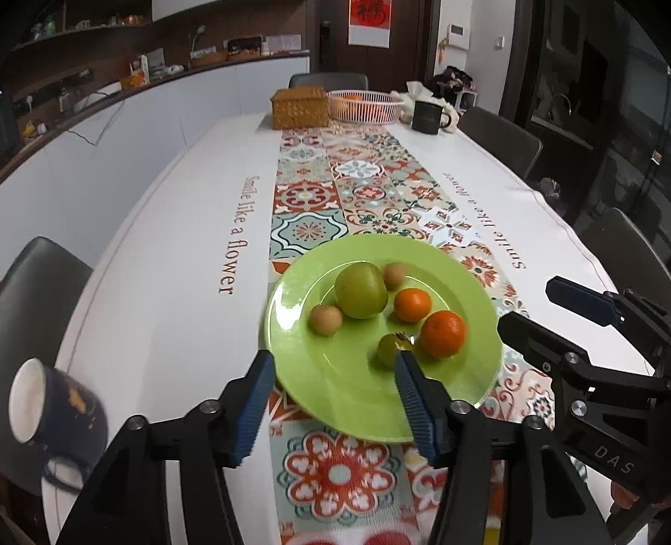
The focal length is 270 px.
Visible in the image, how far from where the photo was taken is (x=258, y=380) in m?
0.095

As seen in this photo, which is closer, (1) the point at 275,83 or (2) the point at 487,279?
(2) the point at 487,279

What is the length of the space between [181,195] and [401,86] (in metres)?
2.201

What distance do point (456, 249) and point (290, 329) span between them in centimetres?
23.6

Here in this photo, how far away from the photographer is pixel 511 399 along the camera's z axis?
0.615 feet

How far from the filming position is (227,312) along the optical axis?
0.826 feet

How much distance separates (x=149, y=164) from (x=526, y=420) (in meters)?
1.566

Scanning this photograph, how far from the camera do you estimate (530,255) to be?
329 millimetres

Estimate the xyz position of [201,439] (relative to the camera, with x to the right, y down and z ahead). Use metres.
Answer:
(-0.038, 0.047, 0.058)

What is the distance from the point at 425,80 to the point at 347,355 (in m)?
2.299

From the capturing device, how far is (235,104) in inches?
55.70

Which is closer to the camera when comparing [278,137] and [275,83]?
[278,137]

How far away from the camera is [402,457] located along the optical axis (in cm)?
16.2

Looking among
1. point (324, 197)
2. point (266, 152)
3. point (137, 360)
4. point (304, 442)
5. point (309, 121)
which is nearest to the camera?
point (304, 442)

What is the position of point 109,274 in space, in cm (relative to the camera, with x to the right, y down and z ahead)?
(-32.9, -0.3, 28.7)

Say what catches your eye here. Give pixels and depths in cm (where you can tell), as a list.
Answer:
- dark blue mug [55,414]
- green apple [360,289]: 21.5 cm
- small green fruit [388,349]: 20.0 cm
- wicker box [299,107]: 62.9 cm
- black mug [428,117]: 65.6 cm
- green plate [469,279]: 26.0 cm

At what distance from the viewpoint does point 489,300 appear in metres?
0.240

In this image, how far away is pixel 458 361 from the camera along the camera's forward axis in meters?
0.208
